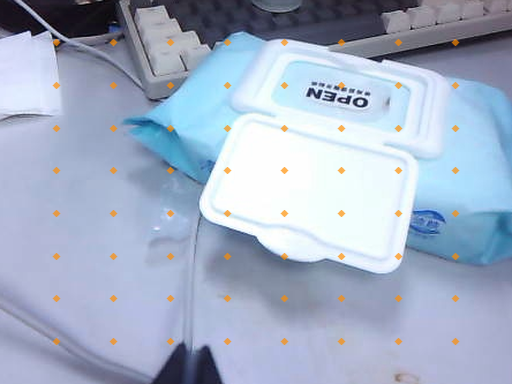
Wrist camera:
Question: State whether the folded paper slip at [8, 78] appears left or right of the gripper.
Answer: Left

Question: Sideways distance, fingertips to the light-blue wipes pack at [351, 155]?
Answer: Right by 2.2 inches

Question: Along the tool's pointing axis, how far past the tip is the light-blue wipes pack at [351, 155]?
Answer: 5.6 inches

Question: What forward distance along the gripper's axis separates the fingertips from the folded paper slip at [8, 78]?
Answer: 10.3 inches

